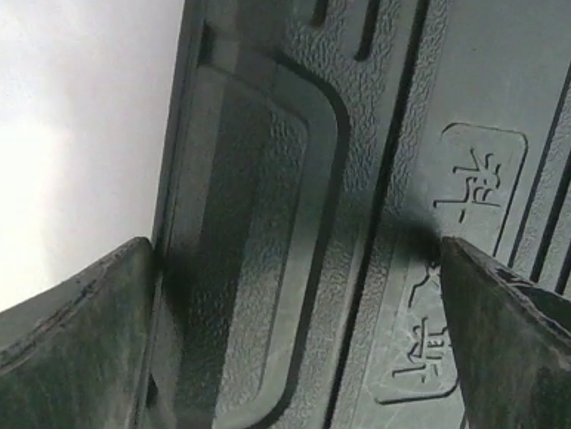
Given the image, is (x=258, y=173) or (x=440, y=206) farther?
(x=440, y=206)

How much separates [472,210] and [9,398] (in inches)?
4.46

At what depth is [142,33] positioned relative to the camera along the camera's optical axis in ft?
0.548

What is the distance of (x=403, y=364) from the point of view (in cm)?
15.3

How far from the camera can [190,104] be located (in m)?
0.122

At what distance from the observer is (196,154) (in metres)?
0.121

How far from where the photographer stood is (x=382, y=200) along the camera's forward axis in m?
0.134

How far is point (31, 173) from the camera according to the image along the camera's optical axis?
0.170 metres

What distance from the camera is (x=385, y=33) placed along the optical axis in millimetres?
119

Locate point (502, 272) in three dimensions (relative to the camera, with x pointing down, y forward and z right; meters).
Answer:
(0.012, 0.115, 0.044)

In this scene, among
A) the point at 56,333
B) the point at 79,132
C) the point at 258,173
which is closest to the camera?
the point at 56,333

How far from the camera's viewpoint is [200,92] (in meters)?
0.119

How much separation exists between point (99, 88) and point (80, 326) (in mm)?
90

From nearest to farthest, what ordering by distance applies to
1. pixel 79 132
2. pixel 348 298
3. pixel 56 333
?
1. pixel 56 333
2. pixel 348 298
3. pixel 79 132

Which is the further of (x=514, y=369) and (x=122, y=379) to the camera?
(x=122, y=379)

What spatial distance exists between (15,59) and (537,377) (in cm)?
14.9

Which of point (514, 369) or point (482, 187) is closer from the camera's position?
point (514, 369)

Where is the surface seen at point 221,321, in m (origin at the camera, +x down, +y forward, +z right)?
(0.022, 0.124, -0.013)

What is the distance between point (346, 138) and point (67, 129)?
0.295 ft

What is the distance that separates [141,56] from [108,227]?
0.177 ft

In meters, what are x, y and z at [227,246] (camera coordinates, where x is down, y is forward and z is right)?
(0.006, 0.120, -0.012)

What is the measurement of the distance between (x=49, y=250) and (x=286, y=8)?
0.114 metres

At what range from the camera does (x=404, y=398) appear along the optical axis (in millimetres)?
158
